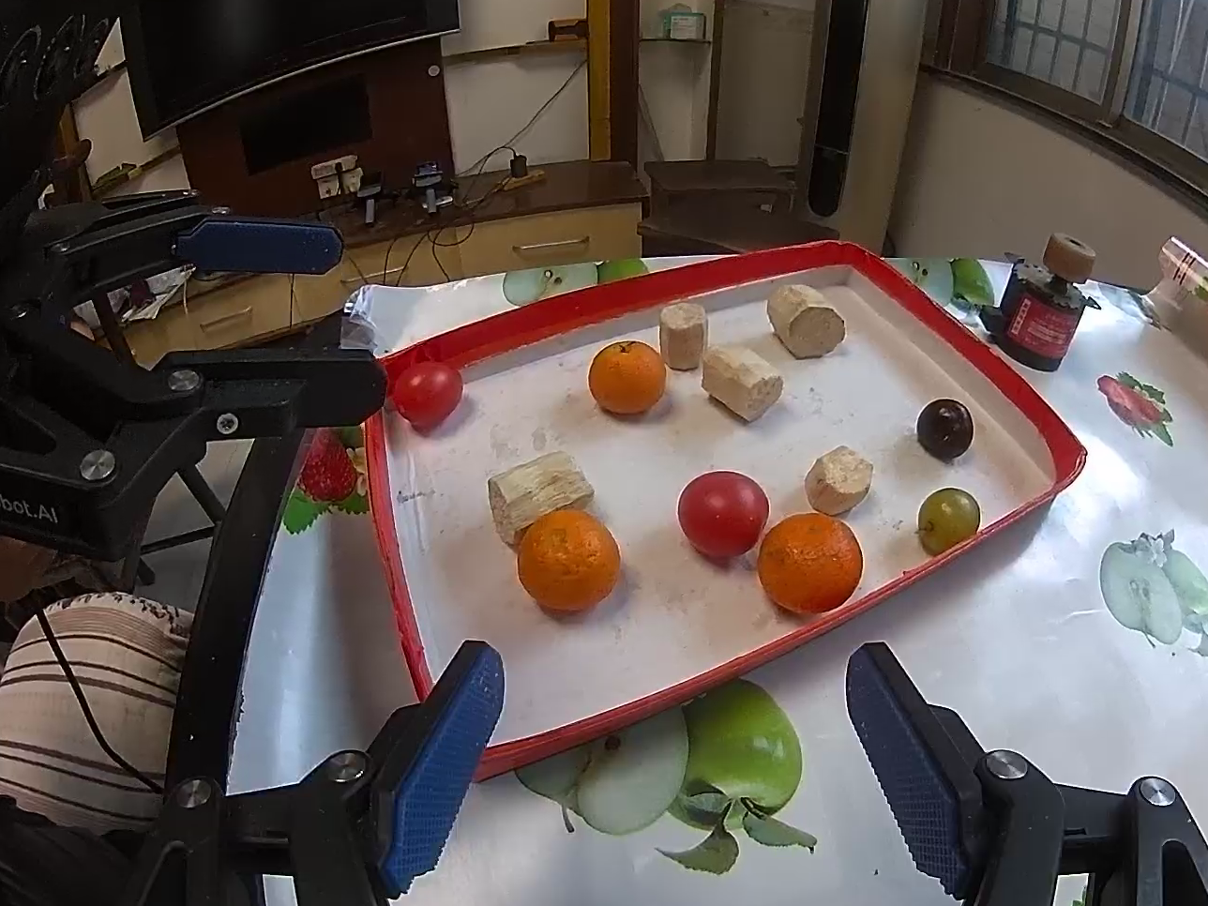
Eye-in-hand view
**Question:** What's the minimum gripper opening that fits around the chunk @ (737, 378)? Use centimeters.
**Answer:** 3 centimeters, roughly.

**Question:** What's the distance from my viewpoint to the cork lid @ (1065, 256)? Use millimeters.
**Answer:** It's about 275 millimeters away.

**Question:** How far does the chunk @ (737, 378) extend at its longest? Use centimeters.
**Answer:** 4 centimeters, roughly.

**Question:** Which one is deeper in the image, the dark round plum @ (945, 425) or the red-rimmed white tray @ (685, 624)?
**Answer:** The farther one is the dark round plum.

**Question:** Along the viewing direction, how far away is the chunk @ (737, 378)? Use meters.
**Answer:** Around 0.25 meters.

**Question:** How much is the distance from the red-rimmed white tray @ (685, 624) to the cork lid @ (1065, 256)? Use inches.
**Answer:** Around 13 inches.

